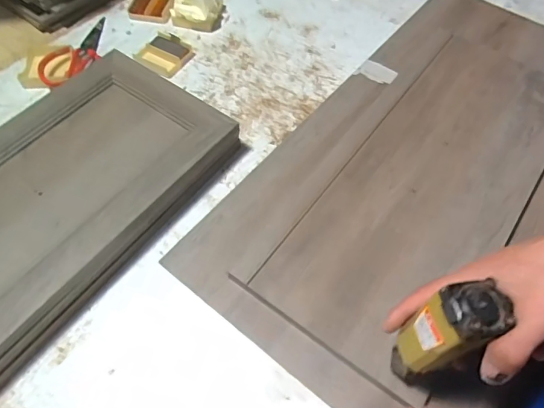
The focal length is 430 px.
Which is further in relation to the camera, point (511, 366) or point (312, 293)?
point (312, 293)

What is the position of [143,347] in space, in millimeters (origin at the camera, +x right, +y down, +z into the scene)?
(-136, 152, 455)

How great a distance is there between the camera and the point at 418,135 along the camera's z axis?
58.4 cm

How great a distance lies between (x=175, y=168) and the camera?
52.0 cm

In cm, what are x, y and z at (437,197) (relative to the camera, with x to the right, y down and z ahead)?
(20.3, -0.8, 52.9)

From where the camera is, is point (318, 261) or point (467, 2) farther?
point (467, 2)

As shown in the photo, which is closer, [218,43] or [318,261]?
[318,261]

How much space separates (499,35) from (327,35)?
0.915ft

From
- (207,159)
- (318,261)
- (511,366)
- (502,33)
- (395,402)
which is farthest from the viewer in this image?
(502,33)

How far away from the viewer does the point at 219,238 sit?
0.508 m

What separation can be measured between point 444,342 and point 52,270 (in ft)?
1.220

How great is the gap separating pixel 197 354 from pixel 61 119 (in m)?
0.343

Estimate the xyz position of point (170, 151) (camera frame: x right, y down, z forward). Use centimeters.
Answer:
(-12.7, -6.6, 53.7)

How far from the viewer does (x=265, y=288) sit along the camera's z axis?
0.466 metres

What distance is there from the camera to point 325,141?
59.1 centimetres

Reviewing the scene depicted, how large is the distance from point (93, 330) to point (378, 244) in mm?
328

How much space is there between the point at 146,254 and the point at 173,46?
355 millimetres

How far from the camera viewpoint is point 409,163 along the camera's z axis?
55.8 centimetres

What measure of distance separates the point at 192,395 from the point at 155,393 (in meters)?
0.037

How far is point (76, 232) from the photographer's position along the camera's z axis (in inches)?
18.28

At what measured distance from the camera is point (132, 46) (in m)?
0.713

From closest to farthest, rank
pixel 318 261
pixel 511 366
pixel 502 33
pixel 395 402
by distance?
pixel 511 366, pixel 395 402, pixel 318 261, pixel 502 33

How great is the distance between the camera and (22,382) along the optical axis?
43.5 cm
